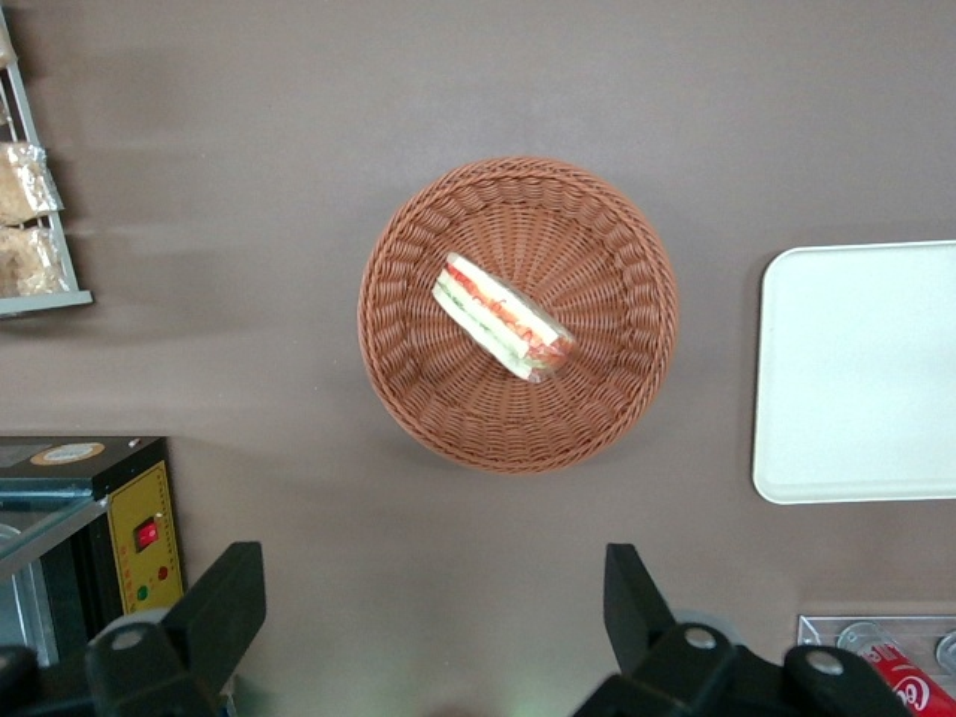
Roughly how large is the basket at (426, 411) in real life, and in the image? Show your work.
True size ≈ 29.3 cm
Opposite edges: (357, 315), (677, 315)
Size in the image = 677 - 357 = 320 px
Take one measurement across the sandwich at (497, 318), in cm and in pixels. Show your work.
True size ≈ 5.3 cm
Opposite edges: (478, 344), (516, 294)
Size in the image = √((516 - 478)² + (344 - 294)²) = 63 px
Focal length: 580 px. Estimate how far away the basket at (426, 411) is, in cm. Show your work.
Distance from the camera = focal length × true size / size in the image = 580 × 29.3 / 320 = 53.1 cm
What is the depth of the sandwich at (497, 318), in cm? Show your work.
Distance from the camera = focal length × true size / size in the image = 580 × 5.3 / 63 = 48.8 cm
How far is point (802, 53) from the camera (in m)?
0.53
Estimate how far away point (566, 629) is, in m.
0.66
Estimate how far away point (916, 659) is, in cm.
64.7
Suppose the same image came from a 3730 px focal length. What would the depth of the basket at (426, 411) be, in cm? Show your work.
Distance from the camera = focal length × true size / size in the image = 3730 × 29.3 / 320 = 341.5 cm
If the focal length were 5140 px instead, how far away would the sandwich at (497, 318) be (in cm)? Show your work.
Distance from the camera = focal length × true size / size in the image = 5140 × 5.3 / 63 = 432.4 cm
